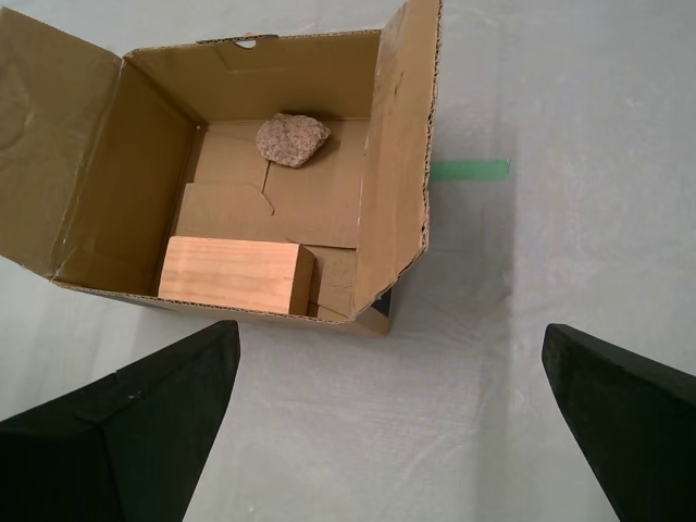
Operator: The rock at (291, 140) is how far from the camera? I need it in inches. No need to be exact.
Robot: 15in.
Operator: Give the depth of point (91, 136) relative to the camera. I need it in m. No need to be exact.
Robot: 0.33m.
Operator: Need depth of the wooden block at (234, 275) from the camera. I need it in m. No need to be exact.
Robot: 0.34m.
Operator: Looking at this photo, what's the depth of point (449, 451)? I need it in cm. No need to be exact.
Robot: 31cm.
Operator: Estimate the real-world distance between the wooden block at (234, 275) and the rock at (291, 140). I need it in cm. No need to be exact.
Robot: 13cm.
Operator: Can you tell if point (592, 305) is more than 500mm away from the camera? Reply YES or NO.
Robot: NO.
